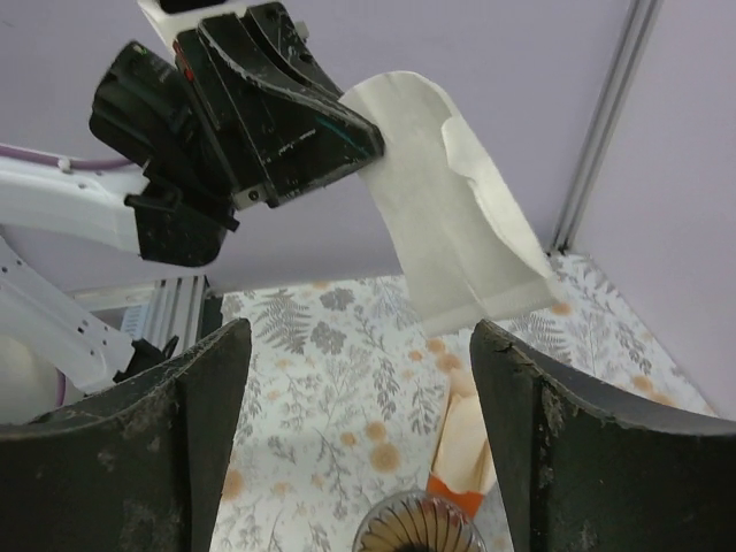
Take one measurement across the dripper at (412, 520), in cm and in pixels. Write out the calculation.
Real size ≈ 9.1 cm
Endpoints: (362, 520), (468, 520)
Size in the image = 468 − 362 = 106 px
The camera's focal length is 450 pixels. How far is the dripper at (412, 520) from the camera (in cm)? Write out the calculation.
Depth = focal length × real size / size in the image = 450 × 9.1 / 106 = 38.6 cm
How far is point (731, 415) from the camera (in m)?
0.612
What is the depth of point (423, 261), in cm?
19.3
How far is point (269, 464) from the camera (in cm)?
58.4
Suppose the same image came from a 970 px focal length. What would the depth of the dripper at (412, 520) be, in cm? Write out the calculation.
Depth = focal length × real size / size in the image = 970 × 9.1 / 106 = 83.3 cm
